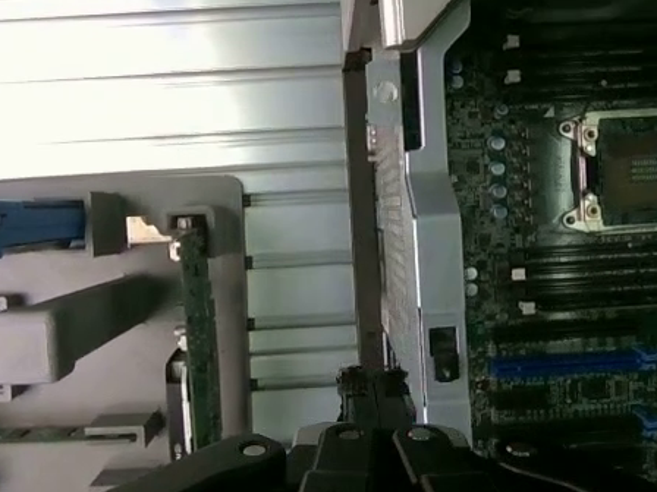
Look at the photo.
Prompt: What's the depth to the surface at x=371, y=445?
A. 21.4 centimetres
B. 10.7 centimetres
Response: B

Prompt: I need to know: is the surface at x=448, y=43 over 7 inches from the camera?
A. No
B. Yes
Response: B

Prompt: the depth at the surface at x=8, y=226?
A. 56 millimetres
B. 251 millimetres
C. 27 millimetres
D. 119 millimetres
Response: B

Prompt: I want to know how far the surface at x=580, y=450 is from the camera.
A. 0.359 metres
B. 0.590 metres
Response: A

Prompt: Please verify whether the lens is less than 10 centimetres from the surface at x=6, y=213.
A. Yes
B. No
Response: B

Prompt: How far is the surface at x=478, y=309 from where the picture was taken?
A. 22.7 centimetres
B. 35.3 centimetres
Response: B

